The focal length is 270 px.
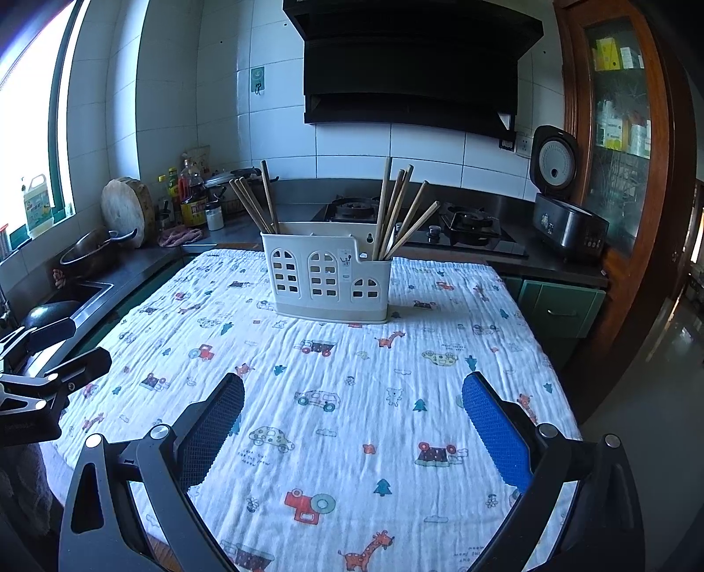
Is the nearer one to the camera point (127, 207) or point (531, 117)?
point (127, 207)

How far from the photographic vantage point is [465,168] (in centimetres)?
103.3

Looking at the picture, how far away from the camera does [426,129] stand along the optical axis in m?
0.97

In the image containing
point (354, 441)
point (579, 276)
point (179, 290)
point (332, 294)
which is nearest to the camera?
point (354, 441)

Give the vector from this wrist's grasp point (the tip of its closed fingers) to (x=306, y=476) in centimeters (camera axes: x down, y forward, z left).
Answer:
(13.4, 9.0, 4.4)

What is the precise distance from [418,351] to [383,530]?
24.5 cm

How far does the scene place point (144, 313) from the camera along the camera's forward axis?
0.44m

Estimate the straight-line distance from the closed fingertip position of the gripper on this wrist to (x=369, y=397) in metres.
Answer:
0.20

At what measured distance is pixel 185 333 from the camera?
15.60 inches

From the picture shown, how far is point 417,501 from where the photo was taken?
0.20 metres

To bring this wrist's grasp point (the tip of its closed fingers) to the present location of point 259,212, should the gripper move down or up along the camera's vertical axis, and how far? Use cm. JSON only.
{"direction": "up", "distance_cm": 16.3}

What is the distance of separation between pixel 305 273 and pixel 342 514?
319 millimetres

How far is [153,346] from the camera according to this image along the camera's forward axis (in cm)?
36.1

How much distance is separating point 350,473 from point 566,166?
4.289ft

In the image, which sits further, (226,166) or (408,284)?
(226,166)

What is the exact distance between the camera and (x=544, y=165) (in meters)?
0.80

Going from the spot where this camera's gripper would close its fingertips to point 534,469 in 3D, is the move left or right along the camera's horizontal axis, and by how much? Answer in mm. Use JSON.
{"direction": "right", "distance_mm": 47}

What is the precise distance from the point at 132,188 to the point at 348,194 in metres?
0.91

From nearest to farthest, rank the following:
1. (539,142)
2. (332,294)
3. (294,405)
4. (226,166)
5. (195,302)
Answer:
(294,405) < (332,294) < (195,302) < (539,142) < (226,166)

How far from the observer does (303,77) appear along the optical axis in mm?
824

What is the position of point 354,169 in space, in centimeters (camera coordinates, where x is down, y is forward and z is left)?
(-58.4, 112.0, -1.4)

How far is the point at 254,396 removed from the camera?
304 millimetres

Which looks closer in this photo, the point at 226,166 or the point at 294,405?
the point at 294,405

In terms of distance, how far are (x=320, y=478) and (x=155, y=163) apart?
4.240 ft

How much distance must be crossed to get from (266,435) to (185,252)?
82.3 centimetres

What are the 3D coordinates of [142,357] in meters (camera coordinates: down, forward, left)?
(0.095, 0.338, 0.341)

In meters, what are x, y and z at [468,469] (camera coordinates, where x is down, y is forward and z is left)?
(0.173, 0.218, -0.120)
